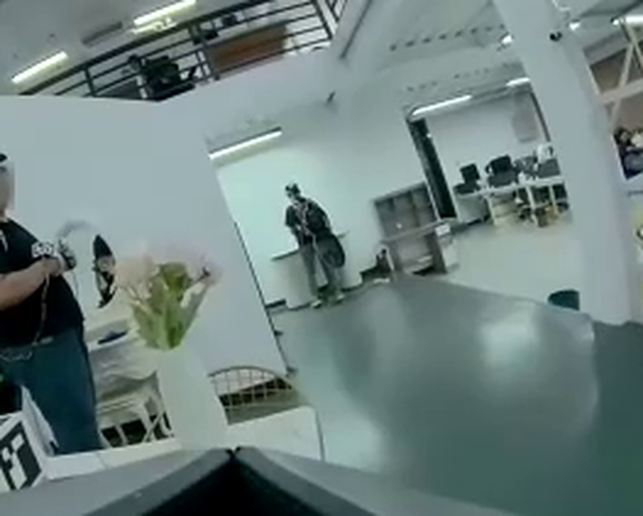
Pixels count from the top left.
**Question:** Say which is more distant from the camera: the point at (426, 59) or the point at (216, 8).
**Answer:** point at (216, 8)

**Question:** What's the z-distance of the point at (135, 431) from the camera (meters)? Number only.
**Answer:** 2.14

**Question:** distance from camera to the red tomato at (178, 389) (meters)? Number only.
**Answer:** no red tomato in this image

